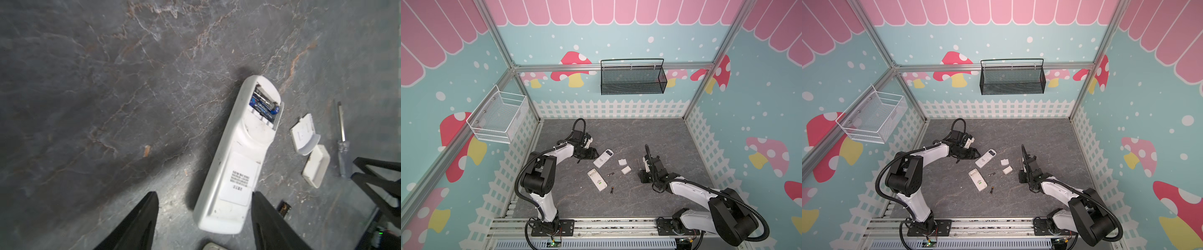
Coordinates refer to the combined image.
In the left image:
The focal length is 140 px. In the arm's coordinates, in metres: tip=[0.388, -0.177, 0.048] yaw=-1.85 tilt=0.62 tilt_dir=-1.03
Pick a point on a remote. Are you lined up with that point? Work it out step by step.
Remote: at (234, 173)
Where the gripper would land if lowered vertically: (183, 179)
Gap right in the image ≈ 0.044 m
Gap up in the image ≈ 0.004 m
Image right, in the arm's axes = (cos(yaw), sin(yaw)) = (cos(-1.85), sin(-1.85)) = (-0.276, -0.961)
Image up, in the arm's axes = (-sin(yaw), cos(yaw)) = (0.961, -0.276)
Move = gap right × image right + gap up × image up = 0.044 × (-0.276, -0.961) + 0.004 × (0.961, -0.276) = (-0.008, -0.043) m
New position = tip + move = (0.388, -0.177) + (-0.008, -0.043) = (0.380, -0.220) m
Length of the move = √((-0.008)² + (-0.043)²) = 0.044 m
Lined up (within 0.02 m)? 0.044 ≥ 0.02, so no
